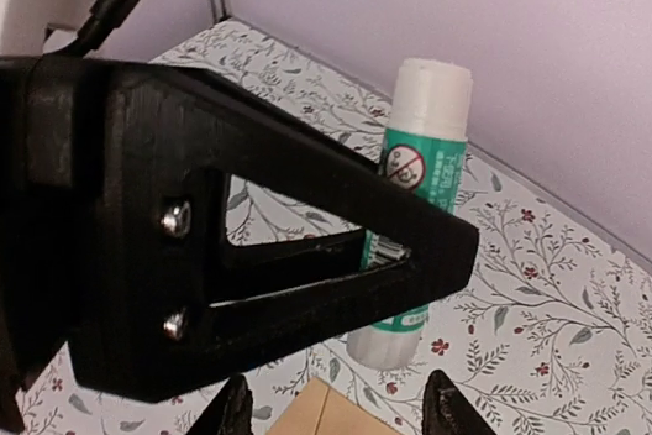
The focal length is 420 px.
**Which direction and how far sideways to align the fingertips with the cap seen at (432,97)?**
Right: 20 mm.

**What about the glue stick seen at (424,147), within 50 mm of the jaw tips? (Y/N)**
N.

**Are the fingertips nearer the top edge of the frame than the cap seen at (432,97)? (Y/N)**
N.

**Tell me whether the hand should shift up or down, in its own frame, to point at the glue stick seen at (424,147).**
Up.

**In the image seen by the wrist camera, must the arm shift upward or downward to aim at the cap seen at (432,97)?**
Up.

